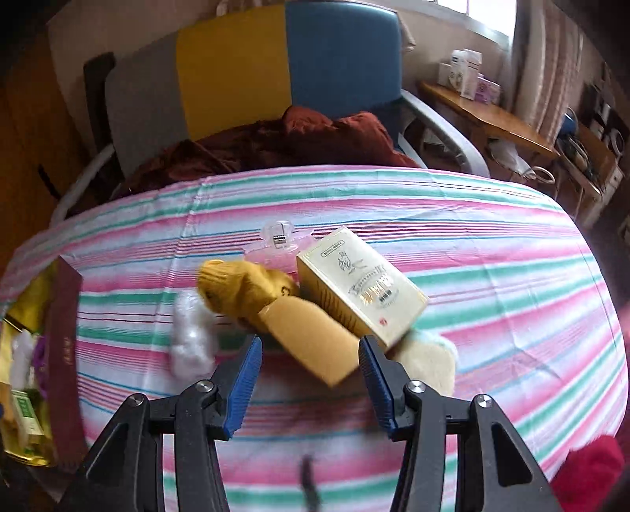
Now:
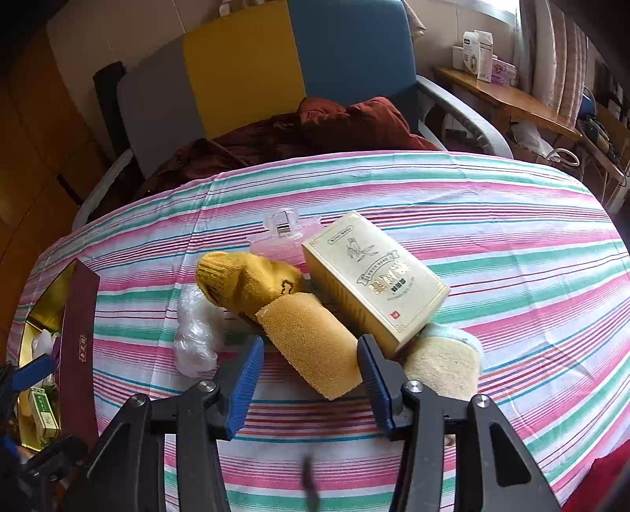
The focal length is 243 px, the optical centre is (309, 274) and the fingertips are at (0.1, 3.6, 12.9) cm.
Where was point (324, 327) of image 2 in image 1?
[325, 329]
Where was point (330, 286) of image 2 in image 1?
[322, 294]
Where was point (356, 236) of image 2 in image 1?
[347, 250]
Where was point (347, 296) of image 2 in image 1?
[338, 303]
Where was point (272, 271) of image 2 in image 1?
[270, 279]
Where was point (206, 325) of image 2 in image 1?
[203, 330]
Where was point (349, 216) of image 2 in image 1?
[339, 231]
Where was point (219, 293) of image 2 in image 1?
[219, 299]
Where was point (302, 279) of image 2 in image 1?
[295, 286]
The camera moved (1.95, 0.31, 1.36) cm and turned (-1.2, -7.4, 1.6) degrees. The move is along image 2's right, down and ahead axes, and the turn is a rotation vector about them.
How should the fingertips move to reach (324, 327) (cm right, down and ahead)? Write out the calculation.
Same point in image 1: (325, 329)
Lens distortion: small
Without the rotation = (325, 329) rotated by (1.2, 7.4, -1.6) degrees = (358, 324)
Shift in x = 358 - 324 = 34 px
Pixels from centre = 358 - 309 = 49 px
Depth = (focal length · move right - pixels from centre · move ahead) / shift = (243 · 1.95 - 49 · 1.36) / 34 = (473.85 - 66.64) / 34 = 407.21 / 34 = 12.0 cm
Right of the camera = (x - centre x) · depth / focal length = (324 - 309) · 12.0 / 243 = 0.7 cm
Down from the camera = (y - centre y) · depth / focal length = (327 - 274) · 12.0 / 243 = 2.6 cm
Offset = (right, down, depth) - fingertips = (0.7, 2.6, 12.0) - (0.1, 3.6, 12.9) = (0.6, -1.0, -0.9) cm
If I closed now, would that point be between the fingertips? maybe
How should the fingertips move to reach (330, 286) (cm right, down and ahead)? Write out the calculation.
Same point in image 1: (322, 294)
Lens distortion: small
Without the rotation = (322, 294) rotated by (1.2, 7.4, -1.6) degrees = (354, 288)
Shift in x = 354 - 330 = 24 px
Pixels from centre = 354 - 309 = 45 px
Depth = (focal length · move right - pixels from centre · move ahead) / shift = (243 · 1.95 - 45 · 1.36) / 24 = (473.85 - 61.2) / 24 = 412.65 / 24 = 17.2 cm
Right of the camera = (x - centre x) · depth / focal length = (330 - 309) · 17.2 / 243 = 1.5 cm
Down from the camera = (y - centre y) · depth / focal length = (286 - 274) · 17.2 / 243 = 0.8 cm
Offset = (right, down, depth) - fingertips = (1.5, 0.8, 17.2) - (0.1, 3.6, 12.9) = (1.4, -2.8, 4.3) cm
If I closed now, would that point be between the fingertips? no
